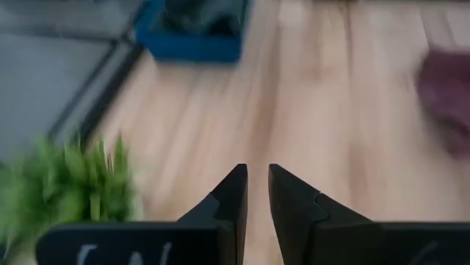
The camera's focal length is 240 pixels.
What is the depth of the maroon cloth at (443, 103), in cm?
34.4
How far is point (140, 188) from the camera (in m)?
0.327
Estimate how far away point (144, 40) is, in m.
0.403
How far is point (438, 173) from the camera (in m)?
0.311
